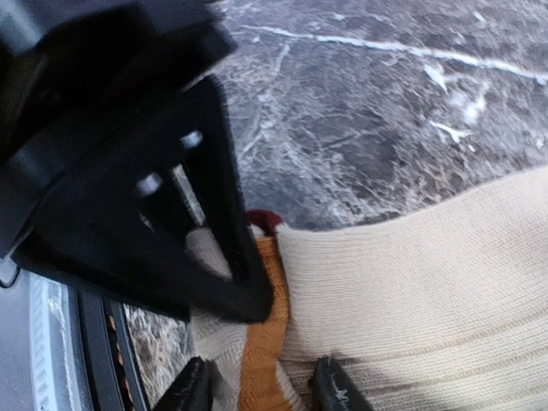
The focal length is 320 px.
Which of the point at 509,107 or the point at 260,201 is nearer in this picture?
the point at 509,107

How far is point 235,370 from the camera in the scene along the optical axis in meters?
0.09

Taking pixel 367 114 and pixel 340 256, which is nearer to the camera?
pixel 340 256

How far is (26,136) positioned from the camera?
0.153 feet

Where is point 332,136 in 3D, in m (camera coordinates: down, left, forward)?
(-0.032, -0.027, 0.145)

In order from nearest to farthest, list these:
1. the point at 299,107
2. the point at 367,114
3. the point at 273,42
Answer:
the point at 367,114 < the point at 299,107 < the point at 273,42

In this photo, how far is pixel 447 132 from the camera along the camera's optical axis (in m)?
0.12

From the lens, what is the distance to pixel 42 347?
0.19 meters

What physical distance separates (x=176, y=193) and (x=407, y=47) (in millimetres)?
137

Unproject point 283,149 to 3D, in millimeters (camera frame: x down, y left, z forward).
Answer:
(-28, -5, 157)

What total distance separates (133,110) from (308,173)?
0.09 metres

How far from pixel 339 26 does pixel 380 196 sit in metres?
0.13

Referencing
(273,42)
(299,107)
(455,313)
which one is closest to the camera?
(455,313)

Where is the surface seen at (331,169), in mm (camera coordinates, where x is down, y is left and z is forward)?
(-16, -25, 137)

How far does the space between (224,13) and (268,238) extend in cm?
27.9

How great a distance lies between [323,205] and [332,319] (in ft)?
0.15

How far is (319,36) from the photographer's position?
190 millimetres

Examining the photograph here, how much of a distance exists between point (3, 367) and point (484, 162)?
1.326 ft

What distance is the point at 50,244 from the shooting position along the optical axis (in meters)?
0.06

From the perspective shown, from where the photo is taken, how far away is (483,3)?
0.442ft

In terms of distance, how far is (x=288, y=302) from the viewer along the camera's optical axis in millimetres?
112

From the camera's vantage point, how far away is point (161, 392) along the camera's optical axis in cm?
12.5
